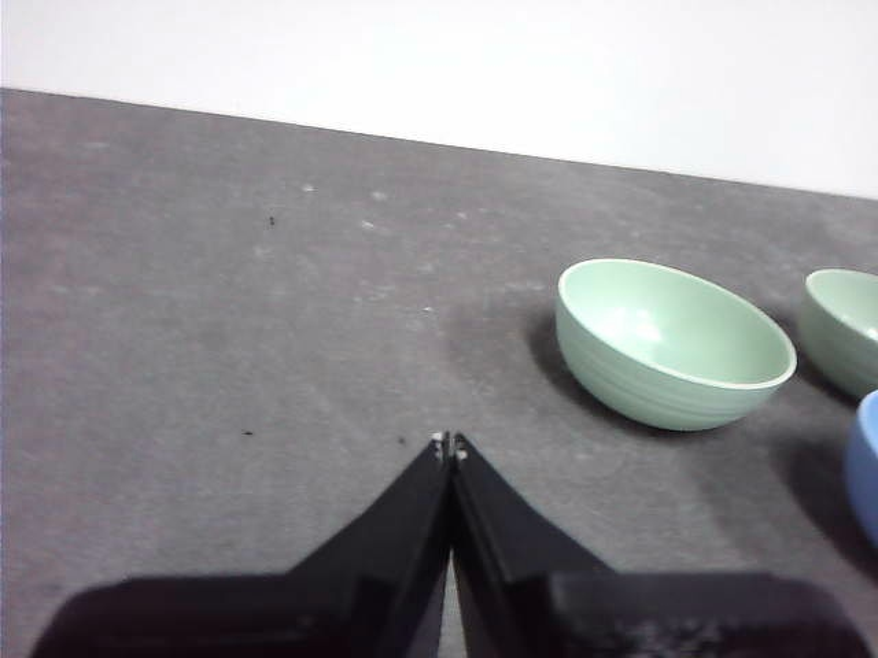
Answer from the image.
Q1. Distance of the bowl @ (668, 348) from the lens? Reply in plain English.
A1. The bowl @ (668, 348) sits about 416 mm away.

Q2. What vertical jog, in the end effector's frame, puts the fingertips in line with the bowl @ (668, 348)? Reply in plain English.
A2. Go 86 mm down.

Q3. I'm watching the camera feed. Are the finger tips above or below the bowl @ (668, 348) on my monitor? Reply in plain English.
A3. The finger tips appear below the bowl @ (668, 348) in the photo.

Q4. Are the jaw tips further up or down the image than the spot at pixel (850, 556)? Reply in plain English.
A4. In the image, the jaw tips appear further up.

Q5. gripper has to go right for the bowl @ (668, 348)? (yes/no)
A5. yes

